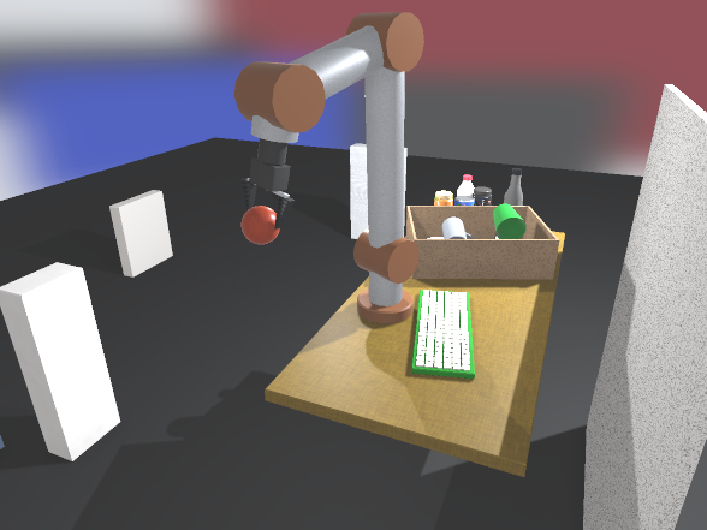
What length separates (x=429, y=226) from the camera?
1.726 metres

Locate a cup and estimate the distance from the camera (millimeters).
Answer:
(510,225), 1582 millimeters

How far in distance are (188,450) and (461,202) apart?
136.2 cm

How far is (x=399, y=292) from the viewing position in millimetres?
1273

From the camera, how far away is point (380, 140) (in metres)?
1.094

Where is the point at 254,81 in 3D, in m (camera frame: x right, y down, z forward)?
(-0.163, -0.304, 0.856)

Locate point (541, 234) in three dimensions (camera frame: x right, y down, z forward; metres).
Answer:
(0.566, -0.091, 1.550)

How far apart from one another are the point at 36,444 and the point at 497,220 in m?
1.895

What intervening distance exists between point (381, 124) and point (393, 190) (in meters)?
0.148

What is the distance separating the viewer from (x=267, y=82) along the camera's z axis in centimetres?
83.0

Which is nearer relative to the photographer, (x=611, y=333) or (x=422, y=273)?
(x=422, y=273)

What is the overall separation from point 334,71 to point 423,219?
2.835 feet

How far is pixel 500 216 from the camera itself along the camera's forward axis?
59.85 inches

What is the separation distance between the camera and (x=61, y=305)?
1773mm

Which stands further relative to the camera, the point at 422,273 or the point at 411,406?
the point at 422,273

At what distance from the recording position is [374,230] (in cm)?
119.5

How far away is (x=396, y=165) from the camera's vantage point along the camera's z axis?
1123 mm

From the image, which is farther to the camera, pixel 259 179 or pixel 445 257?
pixel 445 257

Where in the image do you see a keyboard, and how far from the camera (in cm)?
[444, 335], 118.0 cm
